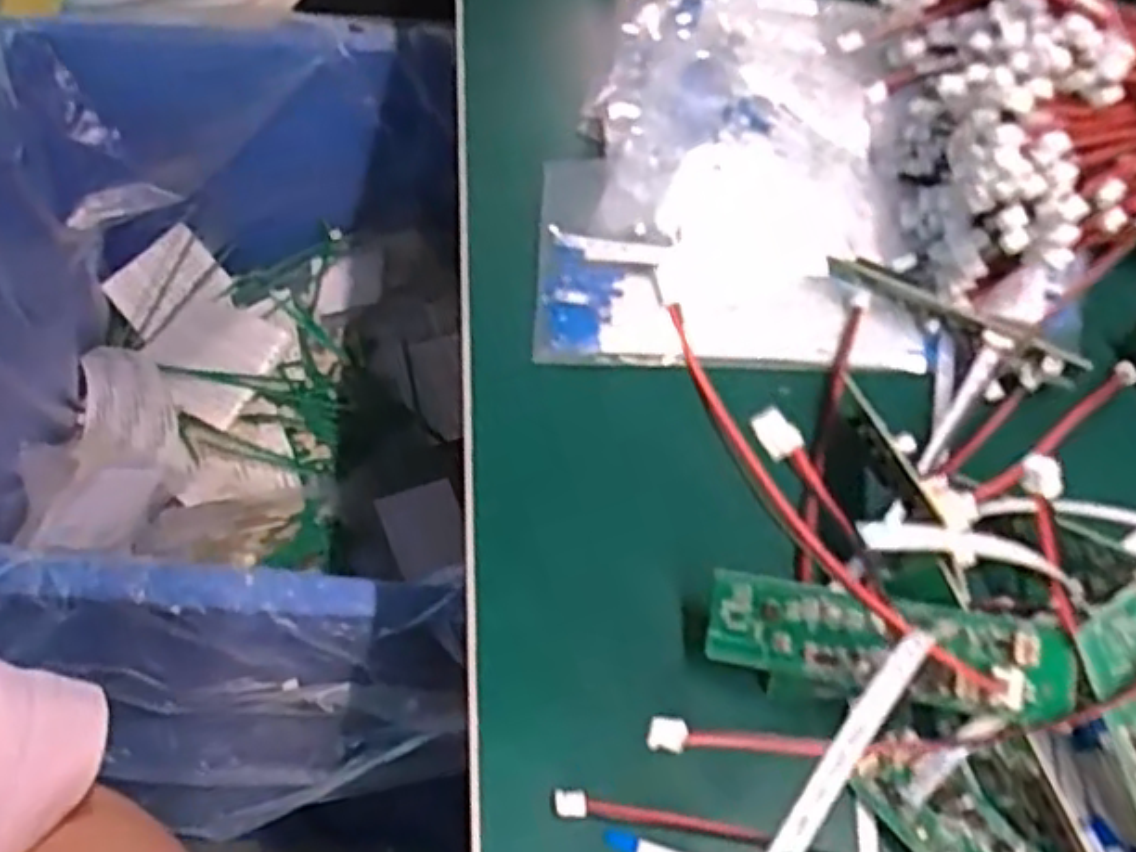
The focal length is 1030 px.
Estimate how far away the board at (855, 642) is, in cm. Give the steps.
Endpoints: (704, 622), (1078, 682)
Actual span ≈ 9.2 cm
Apparent span = √((1078 − 704)² + (682 − 622)²) = 379 px
Distance = focal length × actual span / apparent span = 1030 × 9.2 / 379 = 25.0 cm
